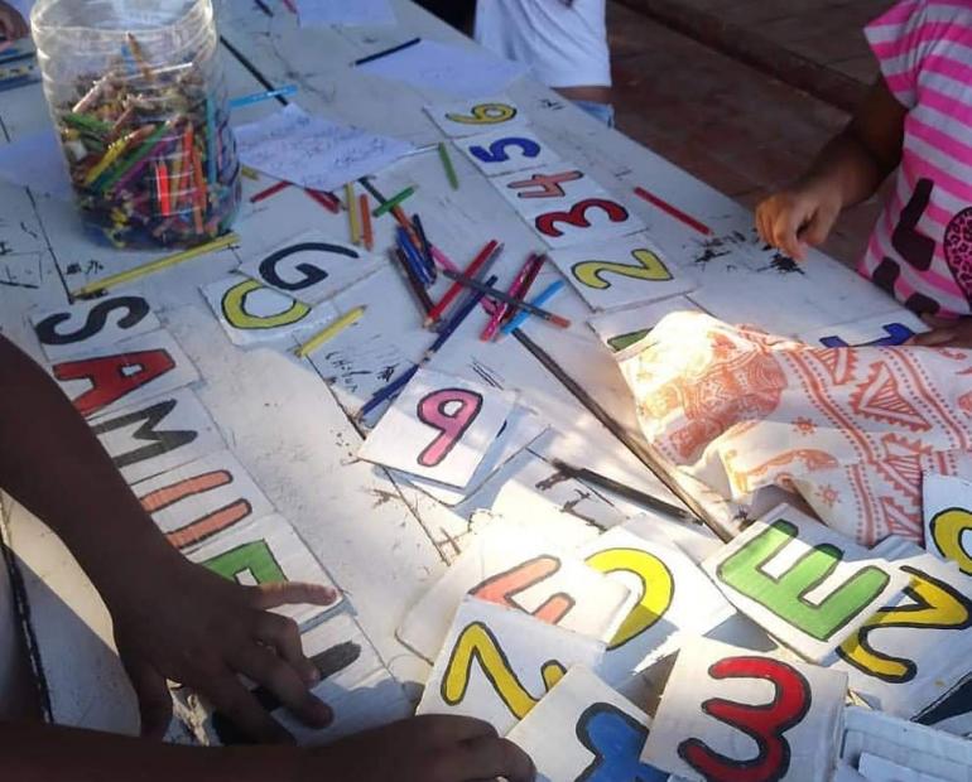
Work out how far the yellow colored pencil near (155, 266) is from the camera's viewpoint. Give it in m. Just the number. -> 1.29
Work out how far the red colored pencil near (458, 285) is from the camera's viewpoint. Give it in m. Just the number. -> 1.27
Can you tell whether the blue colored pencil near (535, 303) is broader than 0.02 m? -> No
